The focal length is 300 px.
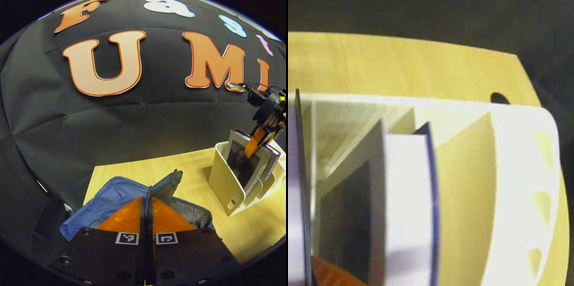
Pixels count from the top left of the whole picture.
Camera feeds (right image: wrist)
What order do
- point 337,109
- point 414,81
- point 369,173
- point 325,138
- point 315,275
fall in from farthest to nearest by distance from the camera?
point 414,81, point 325,138, point 337,109, point 369,173, point 315,275

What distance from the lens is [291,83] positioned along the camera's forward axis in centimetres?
36.8

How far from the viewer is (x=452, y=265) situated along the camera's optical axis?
30.8 cm

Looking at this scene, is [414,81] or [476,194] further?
[414,81]

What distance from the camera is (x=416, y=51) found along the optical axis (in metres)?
0.502

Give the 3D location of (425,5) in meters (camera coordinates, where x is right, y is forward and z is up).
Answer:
(0.015, 0.401, 0.220)

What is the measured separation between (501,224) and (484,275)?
0.178 feet

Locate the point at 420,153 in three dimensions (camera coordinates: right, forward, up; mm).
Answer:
(-5, 152, -6)

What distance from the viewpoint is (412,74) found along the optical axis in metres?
0.478

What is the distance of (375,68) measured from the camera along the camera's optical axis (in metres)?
0.446

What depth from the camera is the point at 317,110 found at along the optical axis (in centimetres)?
19.8

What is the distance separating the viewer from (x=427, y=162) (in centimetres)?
15.2

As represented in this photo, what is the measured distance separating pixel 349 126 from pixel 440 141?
12.5 cm

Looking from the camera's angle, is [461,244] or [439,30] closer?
[461,244]

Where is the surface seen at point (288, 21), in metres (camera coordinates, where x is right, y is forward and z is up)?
(-0.188, 0.360, 0.204)

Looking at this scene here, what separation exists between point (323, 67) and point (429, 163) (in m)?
0.322

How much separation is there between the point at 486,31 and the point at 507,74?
0.131 meters

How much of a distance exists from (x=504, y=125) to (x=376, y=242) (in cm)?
20.0

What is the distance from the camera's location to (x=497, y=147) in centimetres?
28.0

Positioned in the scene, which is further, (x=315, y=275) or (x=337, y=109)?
(x=337, y=109)

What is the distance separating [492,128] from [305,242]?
21.2 cm

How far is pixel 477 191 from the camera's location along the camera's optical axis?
0.296 m

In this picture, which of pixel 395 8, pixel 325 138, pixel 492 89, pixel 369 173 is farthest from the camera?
pixel 492 89
